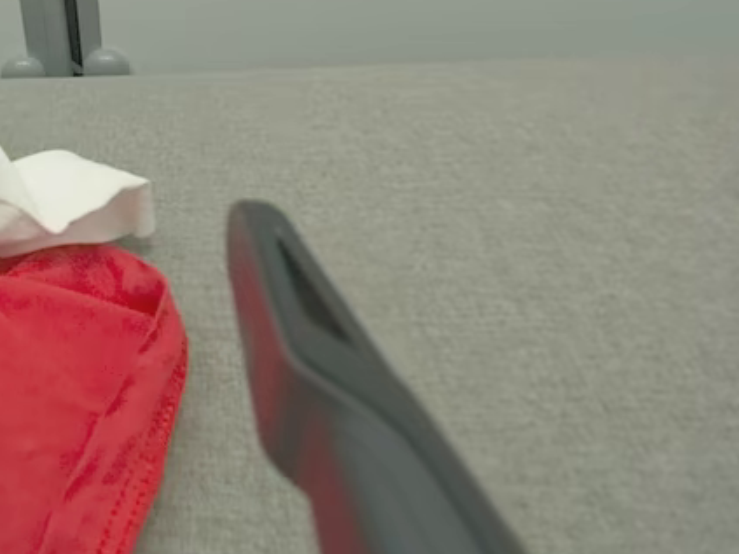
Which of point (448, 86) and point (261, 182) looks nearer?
point (261, 182)

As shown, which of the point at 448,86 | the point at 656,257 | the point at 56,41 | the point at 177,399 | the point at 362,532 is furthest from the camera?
the point at 56,41

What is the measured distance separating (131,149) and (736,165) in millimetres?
216

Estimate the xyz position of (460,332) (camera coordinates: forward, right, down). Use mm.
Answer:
(261, 23, 15)

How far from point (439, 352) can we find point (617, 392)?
0.04m

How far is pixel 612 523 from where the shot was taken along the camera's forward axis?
222mm

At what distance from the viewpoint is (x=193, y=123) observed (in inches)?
13.81

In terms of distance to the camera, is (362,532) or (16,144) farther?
(16,144)

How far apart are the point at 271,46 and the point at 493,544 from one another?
0.65 metres

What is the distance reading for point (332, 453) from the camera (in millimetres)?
80

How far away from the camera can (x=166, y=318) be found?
0.21 m

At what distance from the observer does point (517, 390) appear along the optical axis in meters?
0.25

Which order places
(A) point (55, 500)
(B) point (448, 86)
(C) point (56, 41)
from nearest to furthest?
(A) point (55, 500) → (B) point (448, 86) → (C) point (56, 41)

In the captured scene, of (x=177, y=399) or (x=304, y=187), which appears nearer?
(x=177, y=399)

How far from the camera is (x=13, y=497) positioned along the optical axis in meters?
0.17

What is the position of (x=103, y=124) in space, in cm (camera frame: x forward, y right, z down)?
(34.5, -10.7, -6.3)

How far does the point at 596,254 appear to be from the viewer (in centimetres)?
29.9

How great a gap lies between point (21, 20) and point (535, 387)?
0.54 m

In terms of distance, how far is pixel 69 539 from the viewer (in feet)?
0.56

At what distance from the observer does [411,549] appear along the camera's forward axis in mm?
72

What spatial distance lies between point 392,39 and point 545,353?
0.48 meters

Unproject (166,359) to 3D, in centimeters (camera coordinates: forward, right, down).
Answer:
(20.5, -4.7, 2.0)

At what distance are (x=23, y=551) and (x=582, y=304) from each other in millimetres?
174
